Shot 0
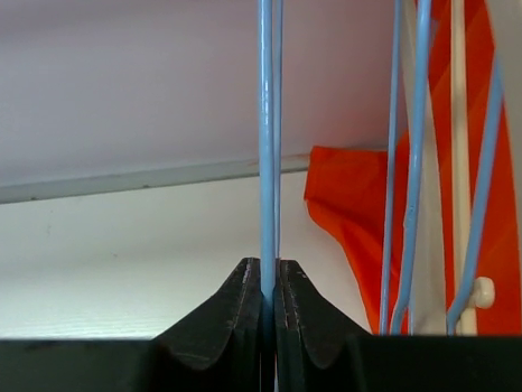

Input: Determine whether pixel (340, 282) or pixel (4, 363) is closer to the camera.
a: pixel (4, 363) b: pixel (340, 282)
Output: a
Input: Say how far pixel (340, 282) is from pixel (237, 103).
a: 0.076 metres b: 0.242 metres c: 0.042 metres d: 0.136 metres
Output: b
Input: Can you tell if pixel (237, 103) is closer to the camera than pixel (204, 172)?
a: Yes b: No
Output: a
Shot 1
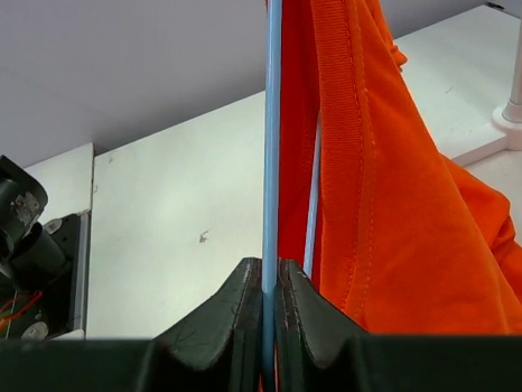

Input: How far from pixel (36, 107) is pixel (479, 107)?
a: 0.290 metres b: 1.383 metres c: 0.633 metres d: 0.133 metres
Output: c
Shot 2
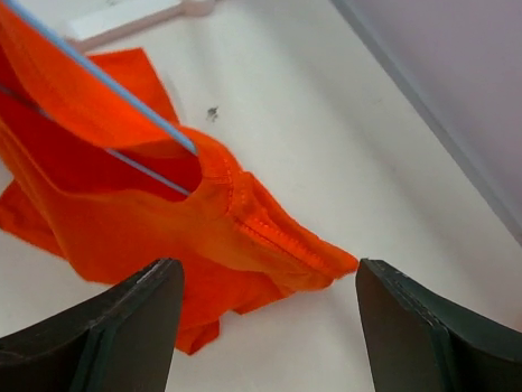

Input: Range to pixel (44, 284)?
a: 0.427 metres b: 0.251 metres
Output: a
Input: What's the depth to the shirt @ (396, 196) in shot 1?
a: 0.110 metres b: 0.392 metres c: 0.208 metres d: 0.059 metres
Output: c
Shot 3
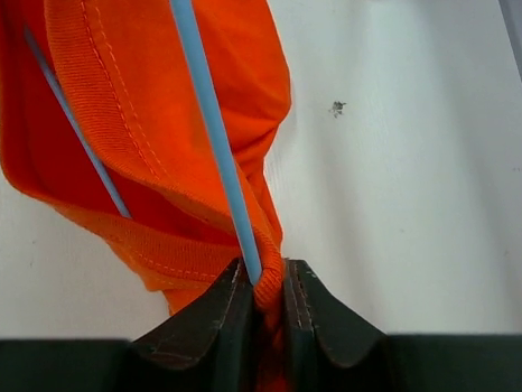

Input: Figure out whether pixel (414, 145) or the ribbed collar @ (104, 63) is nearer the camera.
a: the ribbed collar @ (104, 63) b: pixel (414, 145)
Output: a
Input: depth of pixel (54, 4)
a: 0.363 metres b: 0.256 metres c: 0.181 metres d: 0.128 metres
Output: d
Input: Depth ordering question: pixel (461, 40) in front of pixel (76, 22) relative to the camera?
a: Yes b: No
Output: b
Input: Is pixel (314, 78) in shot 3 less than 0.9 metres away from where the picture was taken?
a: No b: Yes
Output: b
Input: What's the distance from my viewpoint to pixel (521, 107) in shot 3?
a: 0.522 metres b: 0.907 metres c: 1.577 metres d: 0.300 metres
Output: a
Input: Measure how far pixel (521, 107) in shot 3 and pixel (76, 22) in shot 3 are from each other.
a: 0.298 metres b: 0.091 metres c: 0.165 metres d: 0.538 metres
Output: d
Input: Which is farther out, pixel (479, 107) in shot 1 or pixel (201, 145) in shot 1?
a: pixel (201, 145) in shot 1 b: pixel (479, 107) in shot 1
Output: a
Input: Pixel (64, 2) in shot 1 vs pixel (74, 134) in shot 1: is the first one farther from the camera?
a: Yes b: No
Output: b
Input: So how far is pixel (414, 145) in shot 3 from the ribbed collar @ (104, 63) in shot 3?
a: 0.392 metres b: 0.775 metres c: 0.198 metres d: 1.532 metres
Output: a
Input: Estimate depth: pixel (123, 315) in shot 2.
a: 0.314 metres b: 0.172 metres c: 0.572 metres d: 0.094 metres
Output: d
